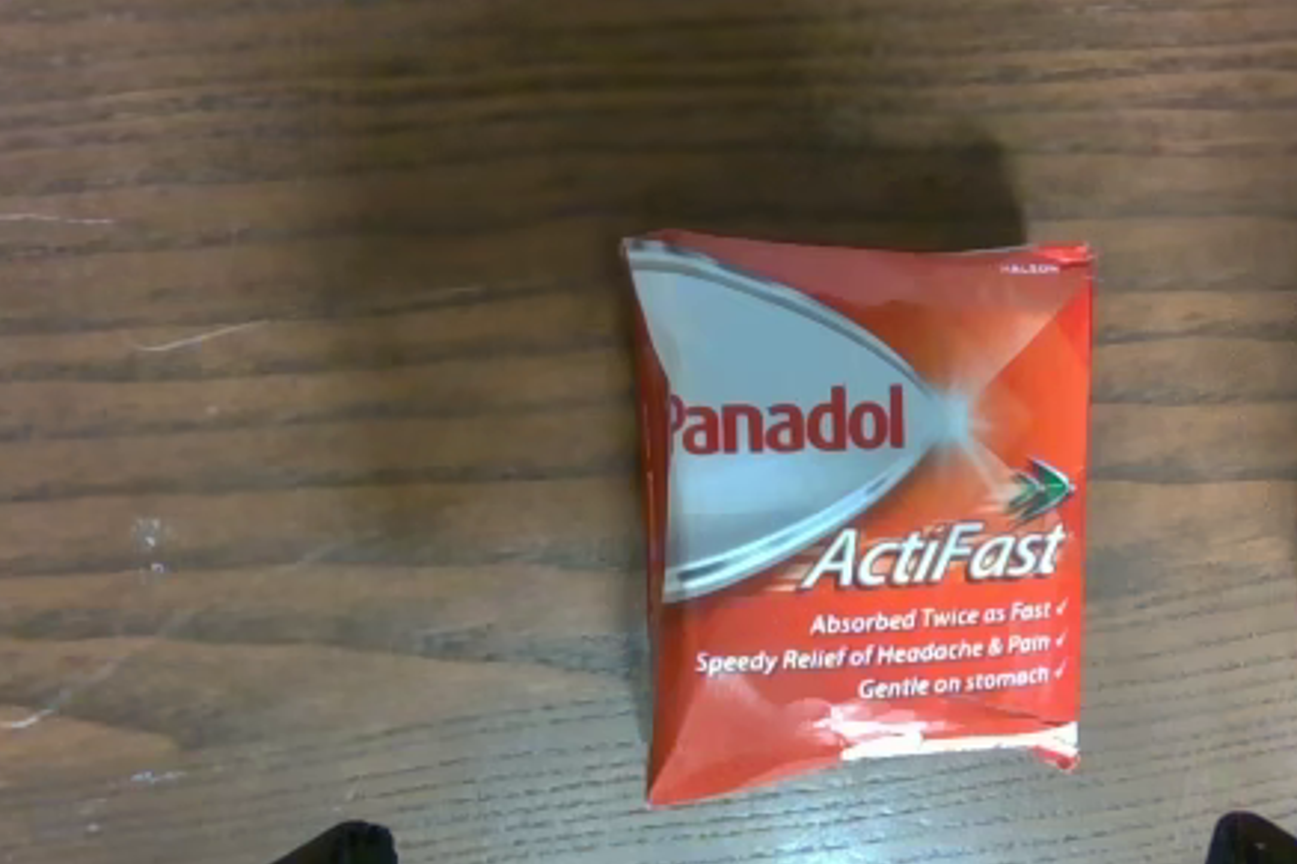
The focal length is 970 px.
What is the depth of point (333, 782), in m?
0.172
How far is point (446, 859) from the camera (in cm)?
17.6
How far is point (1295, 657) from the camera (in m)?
0.189
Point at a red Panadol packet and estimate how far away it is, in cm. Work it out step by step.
Location: (862, 375)
Endpoints: (858, 251), (880, 755)
Span in pixels = √((880 − 858)² + (755 − 251)²) = 504 px
Actual span ≈ 7.4 cm
Depth = focal length × actual span ÷ span in pixels = 970 × 7.4 ÷ 504 = 14.2 cm
